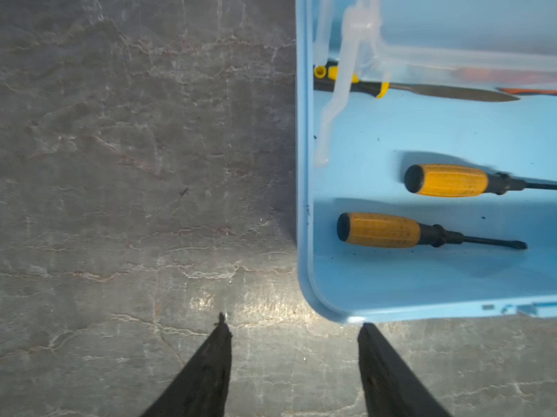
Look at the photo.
the orange screwdriver located at (367, 229) depth value	16.0 cm
left or right the orange screwdriver located at (367, 229)	right
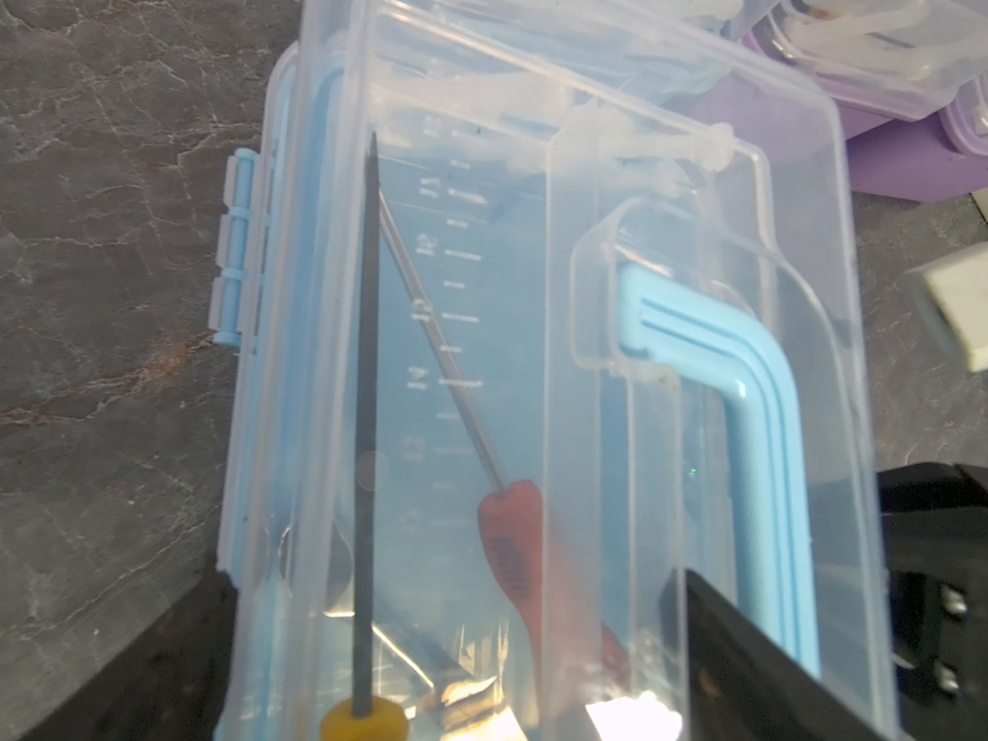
the lid located at (917, 6) depth value	19.5 cm
left or right the lid located at (917, 6)	right
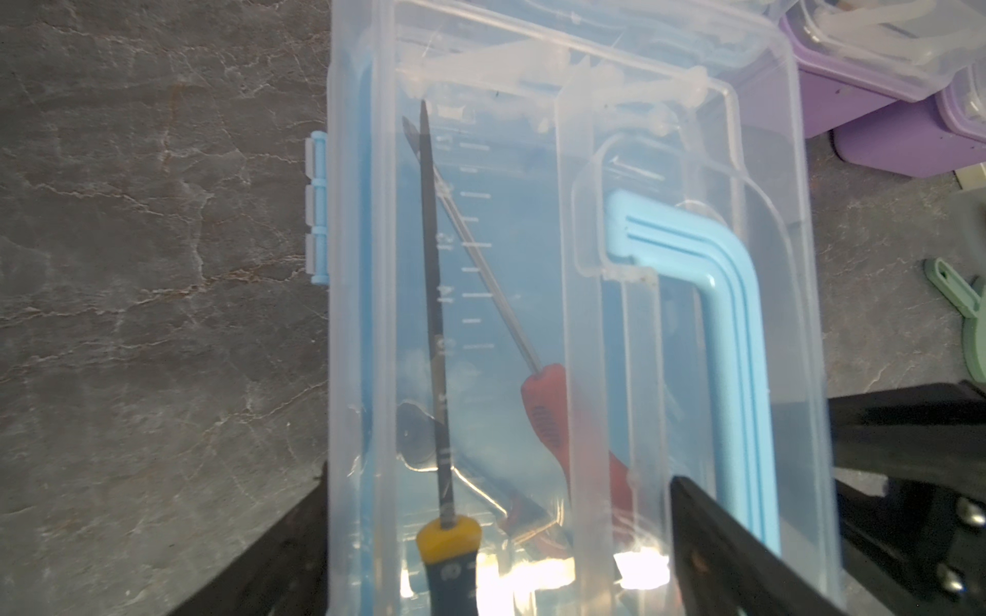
the lid located at (881, 31) depth value	19.3 cm
left or right the lid located at (881, 31)	right
